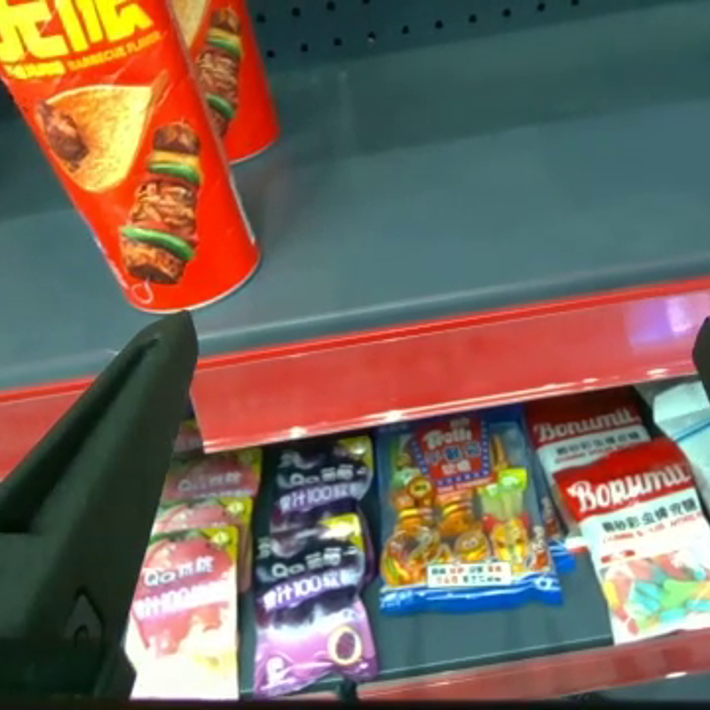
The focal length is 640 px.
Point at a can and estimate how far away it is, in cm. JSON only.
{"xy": [89, 58], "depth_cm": 20.5}
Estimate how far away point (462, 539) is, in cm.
58.5
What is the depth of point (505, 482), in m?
0.62
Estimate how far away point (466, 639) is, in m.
0.55
